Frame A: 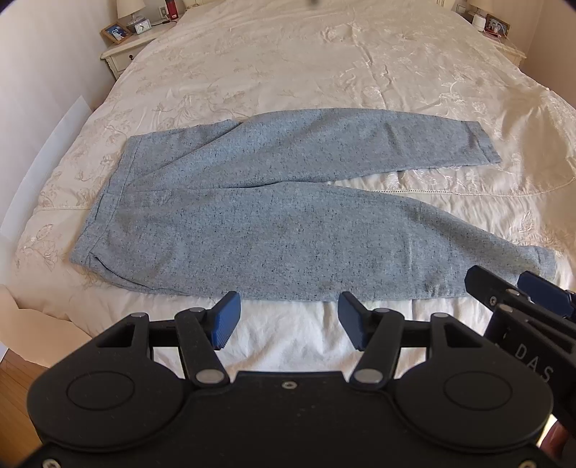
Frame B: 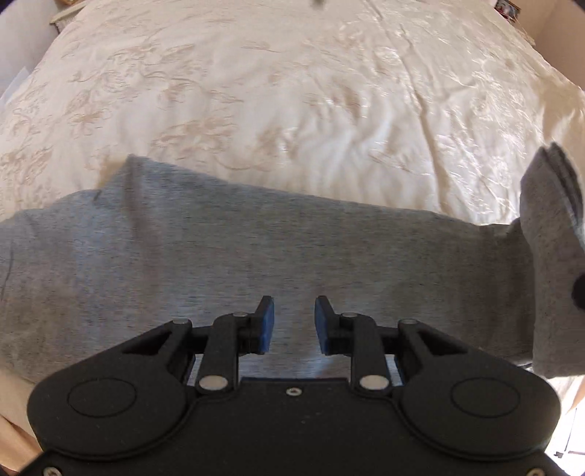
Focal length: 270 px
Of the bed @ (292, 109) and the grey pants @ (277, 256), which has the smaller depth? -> grey pants
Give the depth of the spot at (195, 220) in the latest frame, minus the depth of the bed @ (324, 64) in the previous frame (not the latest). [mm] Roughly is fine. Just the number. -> -431
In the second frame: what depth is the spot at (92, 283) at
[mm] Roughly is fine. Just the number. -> 208
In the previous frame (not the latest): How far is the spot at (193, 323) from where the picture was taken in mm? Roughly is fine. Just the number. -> 89
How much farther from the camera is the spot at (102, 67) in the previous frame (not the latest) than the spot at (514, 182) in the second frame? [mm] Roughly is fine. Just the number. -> 967
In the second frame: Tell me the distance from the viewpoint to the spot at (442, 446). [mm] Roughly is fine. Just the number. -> 36
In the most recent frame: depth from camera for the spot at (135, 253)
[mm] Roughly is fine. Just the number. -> 221
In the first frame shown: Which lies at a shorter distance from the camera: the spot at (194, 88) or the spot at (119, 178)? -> spot at (119, 178)
